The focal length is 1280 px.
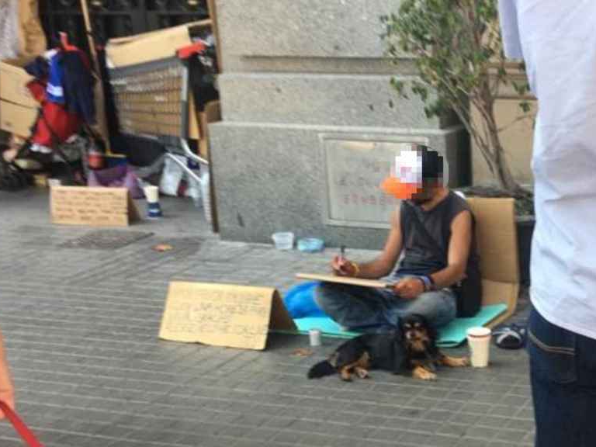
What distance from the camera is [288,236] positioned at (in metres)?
7.49

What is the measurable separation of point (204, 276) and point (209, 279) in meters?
0.08

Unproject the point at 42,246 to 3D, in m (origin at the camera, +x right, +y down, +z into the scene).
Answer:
(-1.64, 0.15, 8.15)

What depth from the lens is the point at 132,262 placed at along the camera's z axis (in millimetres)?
7515

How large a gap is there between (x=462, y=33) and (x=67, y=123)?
4388mm

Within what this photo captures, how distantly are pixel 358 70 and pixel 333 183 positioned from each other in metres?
0.66

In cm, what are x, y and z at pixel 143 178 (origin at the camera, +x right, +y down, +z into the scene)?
(-114, -34, 946)

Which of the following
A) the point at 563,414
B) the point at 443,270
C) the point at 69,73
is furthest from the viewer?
the point at 69,73

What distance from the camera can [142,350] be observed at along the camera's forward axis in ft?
19.2

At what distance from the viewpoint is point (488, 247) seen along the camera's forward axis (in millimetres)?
6011

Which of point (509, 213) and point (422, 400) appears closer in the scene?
point (422, 400)

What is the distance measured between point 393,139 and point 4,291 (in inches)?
92.1

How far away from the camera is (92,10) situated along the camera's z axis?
1005 cm

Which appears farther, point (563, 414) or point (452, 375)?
point (452, 375)

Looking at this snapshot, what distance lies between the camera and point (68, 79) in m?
9.39

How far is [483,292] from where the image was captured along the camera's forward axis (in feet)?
19.7

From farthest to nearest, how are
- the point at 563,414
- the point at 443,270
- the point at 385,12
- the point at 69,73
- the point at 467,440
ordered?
1. the point at 69,73
2. the point at 385,12
3. the point at 443,270
4. the point at 467,440
5. the point at 563,414

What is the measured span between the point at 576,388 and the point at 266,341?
12.0 ft

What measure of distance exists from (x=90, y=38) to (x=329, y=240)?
343 centimetres

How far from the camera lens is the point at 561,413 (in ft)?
7.12

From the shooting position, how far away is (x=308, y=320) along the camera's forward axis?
236 inches

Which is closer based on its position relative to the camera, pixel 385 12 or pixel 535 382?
pixel 535 382

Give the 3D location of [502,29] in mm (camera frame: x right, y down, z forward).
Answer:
(369, -350, 2318)
